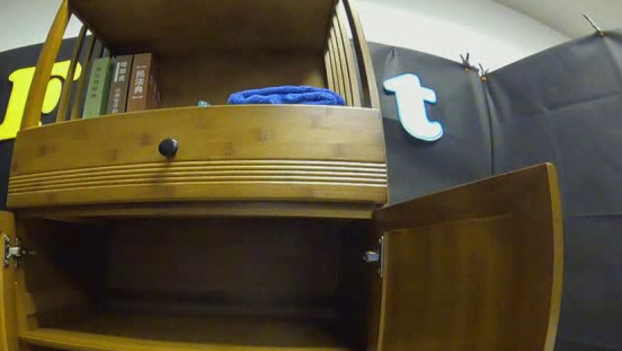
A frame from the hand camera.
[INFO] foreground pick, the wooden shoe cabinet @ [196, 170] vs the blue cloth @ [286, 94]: the wooden shoe cabinet
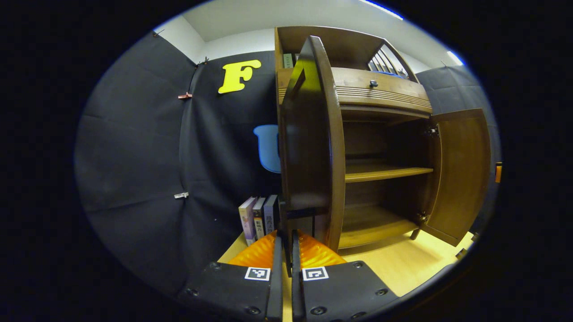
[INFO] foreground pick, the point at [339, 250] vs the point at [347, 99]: the point at [347, 99]
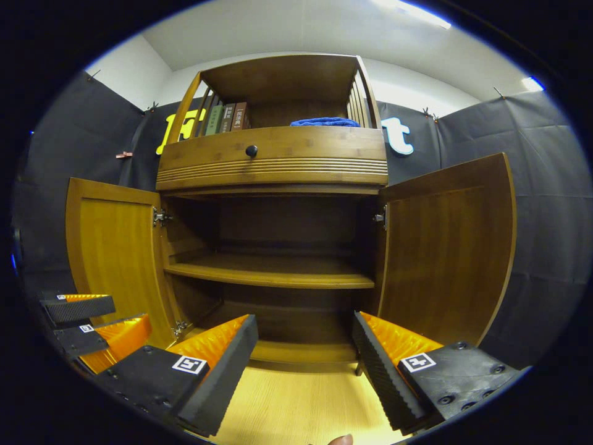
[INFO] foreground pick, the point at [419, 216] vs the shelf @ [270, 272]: the point at [419, 216]
